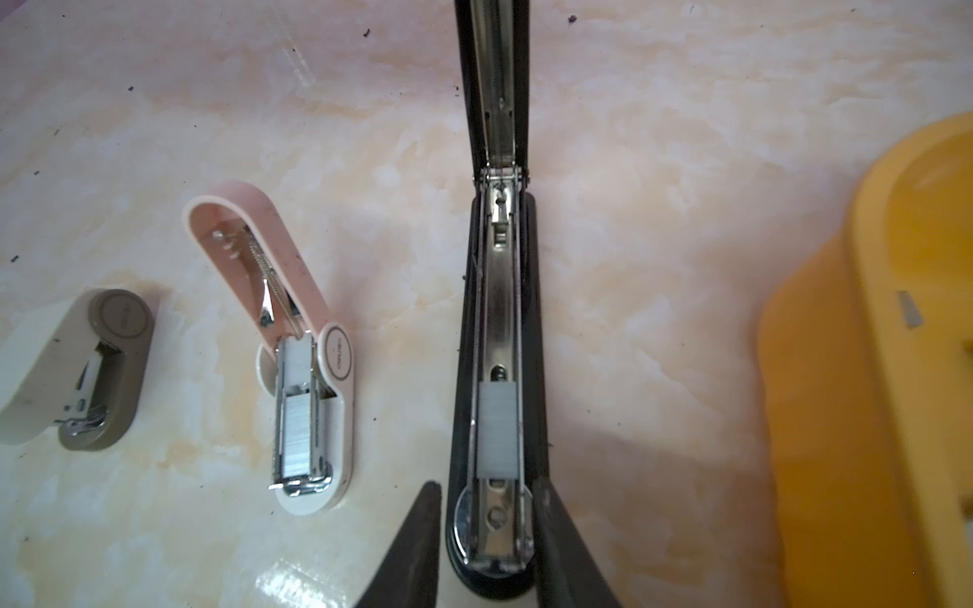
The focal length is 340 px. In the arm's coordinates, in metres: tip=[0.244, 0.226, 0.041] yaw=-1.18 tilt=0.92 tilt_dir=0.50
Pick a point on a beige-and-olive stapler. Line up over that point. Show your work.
Beige-and-olive stapler: pixel (90, 368)
Where the gripper would land: (480, 499)
Offset right in the image ~ -0.173 m
Offset up in the image ~ 0.047 m
Image right, in the arm's axes = (cos(yaw), sin(yaw)) = (cos(-1.18), sin(-1.18)) = (0.381, -0.925)
Image up, in the arm's axes = (-sin(yaw), cos(yaw)) = (0.925, 0.381)
Move = offset right * image right + offset up * image up = -0.173 * (0.381, -0.925) + 0.047 * (0.925, 0.381) = (-0.022, 0.178) m
Target = tip + move = (0.244, 0.226) + (-0.022, 0.178) = (0.222, 0.404) m
Distance to move = sqrt((-0.022)**2 + 0.178**2) = 0.179 m
Already lined up (within 0.02 m)? 0.179 >= 0.02, so no
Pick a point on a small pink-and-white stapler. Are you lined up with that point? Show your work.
Small pink-and-white stapler: pixel (310, 400)
Where the gripper would land: (480, 499)
Offset right in the image ~ -0.066 m
Offset up in the image ~ 0.029 m
Image right, in the arm's axes = (cos(yaw), sin(yaw)) = (cos(-1.18), sin(-1.18)) = (0.381, -0.925)
Image up, in the arm's axes = (-sin(yaw), cos(yaw)) = (0.925, 0.381)
Move = offset right * image right + offset up * image up = -0.066 * (0.381, -0.925) + 0.029 * (0.925, 0.381) = (0.002, 0.072) m
Target = tip + move = (0.244, 0.226) + (0.002, 0.072) = (0.246, 0.298) m
Distance to move = sqrt(0.002**2 + 0.072**2) = 0.072 m
Lined up (within 0.02 m)? 0.072 >= 0.02, so no
